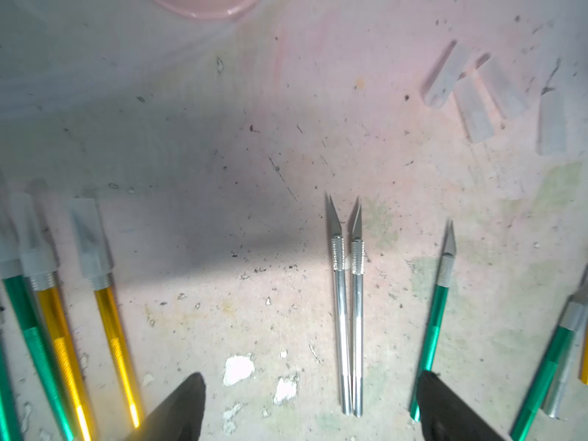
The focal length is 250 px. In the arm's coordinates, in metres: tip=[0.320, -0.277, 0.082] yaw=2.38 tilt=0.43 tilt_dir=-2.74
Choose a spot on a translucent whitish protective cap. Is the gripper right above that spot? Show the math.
Translucent whitish protective cap: at (37, 256)
Where the gripper would land: (292, 310)
Gap right in the image ≈ -0.138 m
Gap up in the image ≈ 0.037 m
Image right, in the arm's axes = (cos(yaw), sin(yaw)) = (cos(2.38), sin(2.38)) = (-0.724, 0.690)
Image up, in the arm's axes = (-sin(yaw), cos(yaw)) = (-0.690, -0.724)
Move = gap right · image right + gap up · image up = -0.138 · (-0.724, 0.690) + 0.037 · (-0.690, -0.724) = (0.074, -0.122) m
Goal = tip + move = (0.320, -0.277) + (0.074, -0.122) = (0.394, -0.399) m
Length of the move = √(0.074² + (-0.122)²) = 0.143 m
Lined up (within 0.02 m)? 0.143 ≥ 0.02, so no
